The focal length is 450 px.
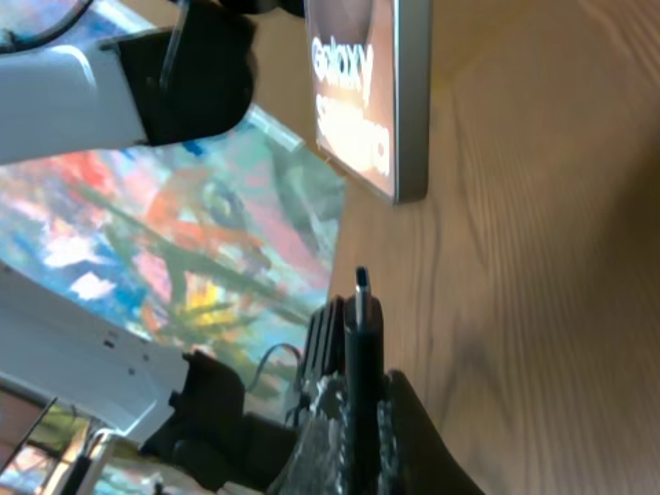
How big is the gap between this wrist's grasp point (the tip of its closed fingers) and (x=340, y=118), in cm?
8.7

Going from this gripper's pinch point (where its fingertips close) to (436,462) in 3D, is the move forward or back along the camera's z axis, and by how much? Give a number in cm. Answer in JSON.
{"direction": "back", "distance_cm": 3.6}

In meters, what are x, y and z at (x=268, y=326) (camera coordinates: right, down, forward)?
(-0.170, 0.223, 1.271)

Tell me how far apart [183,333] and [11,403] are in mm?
989

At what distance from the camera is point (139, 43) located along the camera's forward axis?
0.735 ft

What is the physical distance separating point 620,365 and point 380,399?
23.6cm

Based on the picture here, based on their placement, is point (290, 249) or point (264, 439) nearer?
point (264, 439)

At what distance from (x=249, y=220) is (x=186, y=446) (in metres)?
0.700

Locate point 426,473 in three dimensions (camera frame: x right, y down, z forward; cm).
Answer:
(1.2, 2.9, 5.6)

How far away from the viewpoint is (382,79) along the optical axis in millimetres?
100

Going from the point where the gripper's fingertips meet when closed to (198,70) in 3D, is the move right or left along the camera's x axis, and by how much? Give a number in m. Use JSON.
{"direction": "left", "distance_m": 0.071}

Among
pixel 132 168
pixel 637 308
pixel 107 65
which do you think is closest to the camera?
pixel 107 65

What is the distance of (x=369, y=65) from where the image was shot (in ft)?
0.347

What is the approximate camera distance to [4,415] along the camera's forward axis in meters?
1.857

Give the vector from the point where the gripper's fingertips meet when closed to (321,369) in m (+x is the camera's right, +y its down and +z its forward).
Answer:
(-0.014, 0.099, 0.395)

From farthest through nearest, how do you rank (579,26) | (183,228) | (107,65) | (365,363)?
(183,228)
(579,26)
(107,65)
(365,363)

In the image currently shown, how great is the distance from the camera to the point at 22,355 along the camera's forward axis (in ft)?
1.009

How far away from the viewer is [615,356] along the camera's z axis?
0.839 ft

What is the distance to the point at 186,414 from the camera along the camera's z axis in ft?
1.176

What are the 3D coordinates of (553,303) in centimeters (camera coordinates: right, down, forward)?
(16.1, 4.0, 31.2)

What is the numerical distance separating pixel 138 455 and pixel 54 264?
1.058 m

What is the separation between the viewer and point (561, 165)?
14.87 inches

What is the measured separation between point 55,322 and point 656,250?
16.00 inches

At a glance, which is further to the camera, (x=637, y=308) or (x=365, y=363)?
(x=637, y=308)

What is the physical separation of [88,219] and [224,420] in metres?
0.886

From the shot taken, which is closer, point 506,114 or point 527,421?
point 527,421

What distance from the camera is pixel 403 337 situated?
17.30 inches
